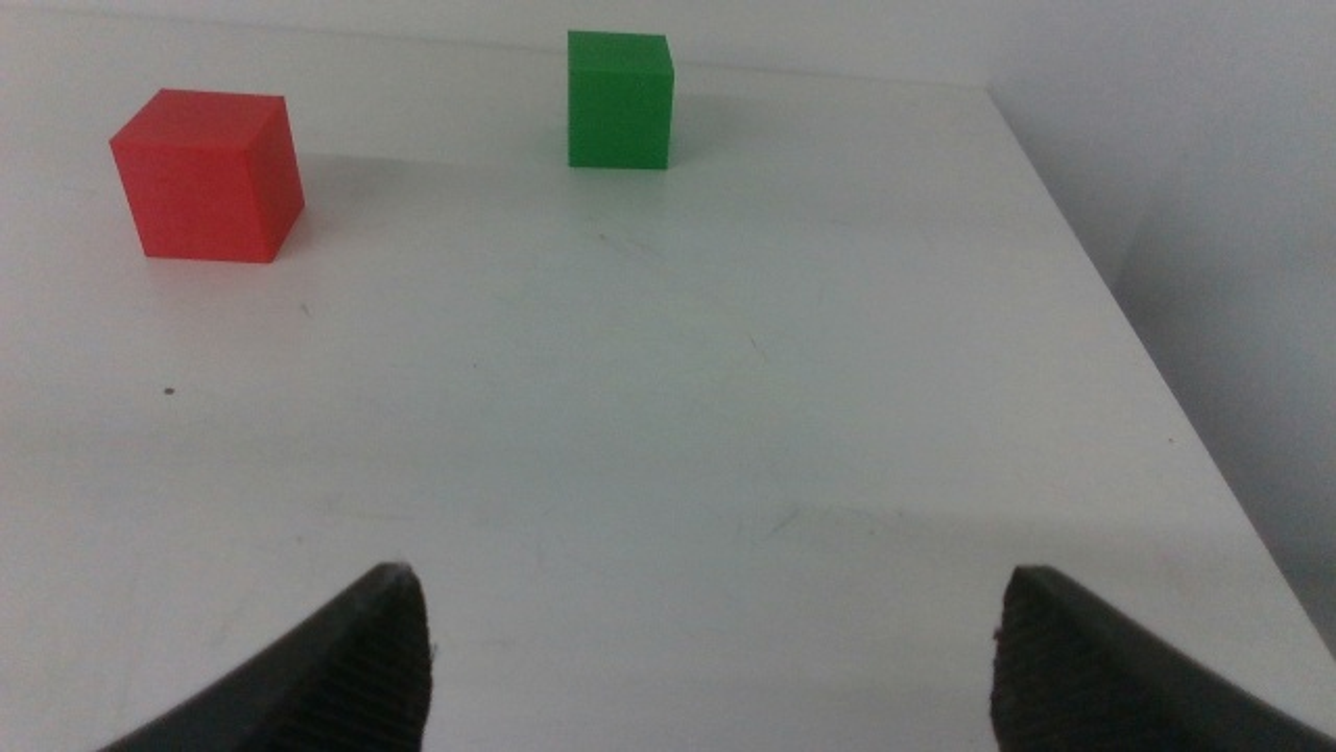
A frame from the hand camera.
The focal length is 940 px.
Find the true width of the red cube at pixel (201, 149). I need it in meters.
0.070
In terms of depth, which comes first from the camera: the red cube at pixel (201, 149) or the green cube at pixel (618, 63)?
red cube
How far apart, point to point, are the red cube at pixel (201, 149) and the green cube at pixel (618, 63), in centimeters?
18.9
